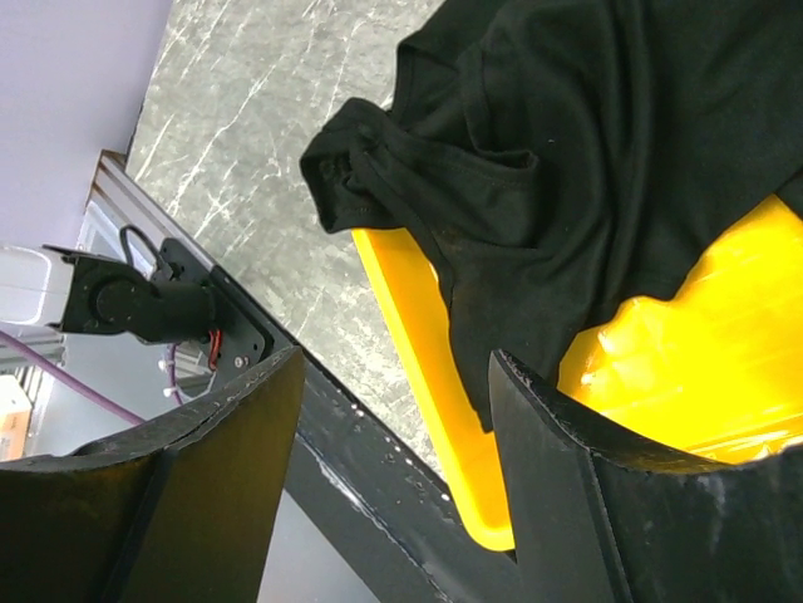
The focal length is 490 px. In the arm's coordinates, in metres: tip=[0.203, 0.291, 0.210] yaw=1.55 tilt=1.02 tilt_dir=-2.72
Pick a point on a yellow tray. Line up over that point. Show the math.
Yellow tray: pixel (698, 371)
Where the gripper would land: (567, 332)
Offset right in the picture: about 0.064 m
Offset up in the picture: about -0.021 m
Picture right, in the arm's axes = (cos(yaw), sin(yaw)) = (cos(1.55), sin(1.55)) = (0.021, 1.000)
Picture up, in the arm's axes = (-sin(yaw), cos(yaw)) = (-1.000, 0.021)
Move = offset right * picture right + offset up * picture up = 0.064 * (0.021, 1.000) + (-0.021) * (-1.000, 0.021) = (0.022, 0.064) m
New position = tip + move = (0.203, 0.291) + (0.022, 0.064) = (0.225, 0.355) m
Distance to move = sqrt(0.022^2 + 0.064^2) = 0.068 m
Lined up already (within 0.02 m)? 0.068 >= 0.02, so no
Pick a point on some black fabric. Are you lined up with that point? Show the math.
Black fabric: pixel (567, 147)
Where the gripper would land: (567, 332)
Offset right in the picture: about 0.007 m
Offset up in the picture: about 0.101 m
Picture right, in the arm's axes = (cos(yaw), sin(yaw)) = (cos(1.55), sin(1.55)) = (0.021, 1.000)
Picture up, in the arm's axes = (-sin(yaw), cos(yaw)) = (-1.000, 0.021)
Move = offset right * picture right + offset up * picture up = 0.007 * (0.021, 1.000) + 0.101 * (-1.000, 0.021) = (-0.101, 0.009) m
New position = tip + move = (0.203, 0.291) + (-0.101, 0.009) = (0.102, 0.300) m
Distance to move = sqrt((-0.101)^2 + 0.009^2) = 0.101 m
Lined up (within 0.02 m)? 0.101 >= 0.02, so no
